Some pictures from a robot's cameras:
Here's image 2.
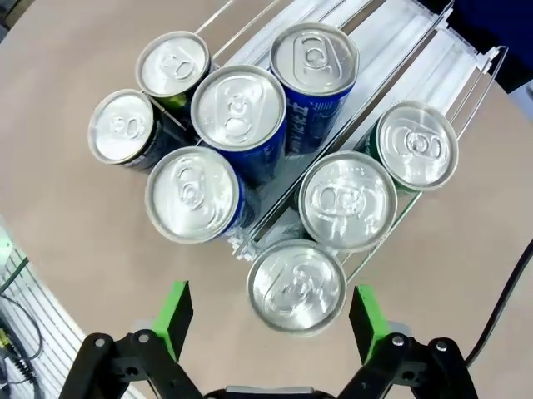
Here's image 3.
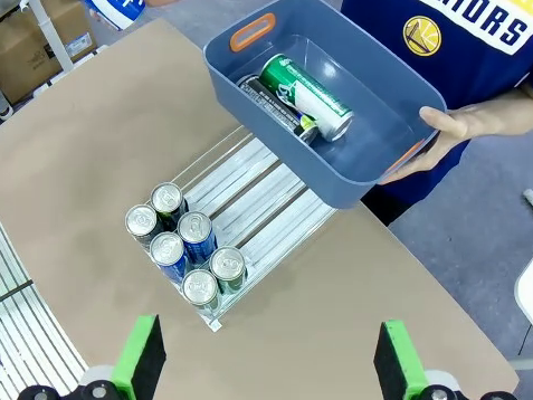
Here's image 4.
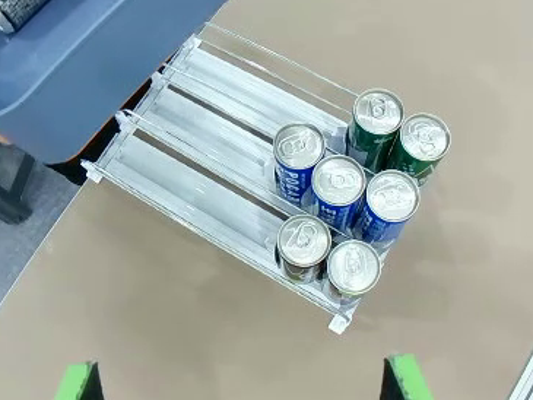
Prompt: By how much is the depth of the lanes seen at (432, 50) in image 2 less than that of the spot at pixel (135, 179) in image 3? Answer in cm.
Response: 49.1 centimeters

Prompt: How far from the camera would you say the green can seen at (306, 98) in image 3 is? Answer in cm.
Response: approximately 49.8 centimeters

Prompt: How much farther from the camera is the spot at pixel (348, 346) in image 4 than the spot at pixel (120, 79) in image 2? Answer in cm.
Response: 27.5 centimeters

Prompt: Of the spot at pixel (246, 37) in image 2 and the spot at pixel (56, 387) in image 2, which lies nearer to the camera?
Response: the spot at pixel (246, 37) in image 2

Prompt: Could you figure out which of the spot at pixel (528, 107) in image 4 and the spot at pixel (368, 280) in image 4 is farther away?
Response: the spot at pixel (528, 107) in image 4

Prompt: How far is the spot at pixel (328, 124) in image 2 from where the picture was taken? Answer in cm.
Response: approximately 20.4 centimeters

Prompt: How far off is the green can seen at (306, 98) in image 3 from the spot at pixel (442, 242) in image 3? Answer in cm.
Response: approximately 147.5 centimeters

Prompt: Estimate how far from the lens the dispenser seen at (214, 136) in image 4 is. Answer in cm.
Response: approximately 66.6 centimeters

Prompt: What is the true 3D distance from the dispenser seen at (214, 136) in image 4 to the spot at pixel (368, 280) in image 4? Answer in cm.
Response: approximately 29.0 centimeters

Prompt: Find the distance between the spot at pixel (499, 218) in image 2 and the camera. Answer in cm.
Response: approximately 27.5 centimeters

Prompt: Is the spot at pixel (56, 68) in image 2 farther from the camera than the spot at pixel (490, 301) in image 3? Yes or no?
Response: no

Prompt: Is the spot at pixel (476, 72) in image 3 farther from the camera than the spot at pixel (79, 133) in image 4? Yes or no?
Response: yes

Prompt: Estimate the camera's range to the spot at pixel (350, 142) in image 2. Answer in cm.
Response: approximately 28.7 centimeters

